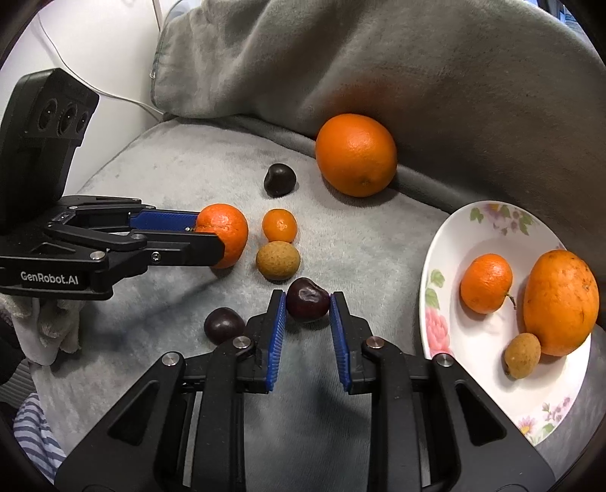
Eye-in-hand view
What depth would a depth sensor at the camera report for the spot at pixel (300, 155)? 22.5 cm
From the camera, how far is the spot at pixel (289, 373)? 11.4 cm
From this vantage point, how far off is the spot at pixel (161, 274)? 15.6 cm
What's the depth of the spot at pixel (190, 247) in this frame? 11.2 cm
Which one is less deep in the scene, the spot at pixel (291, 388) or the spot at pixel (111, 184)? the spot at pixel (291, 388)
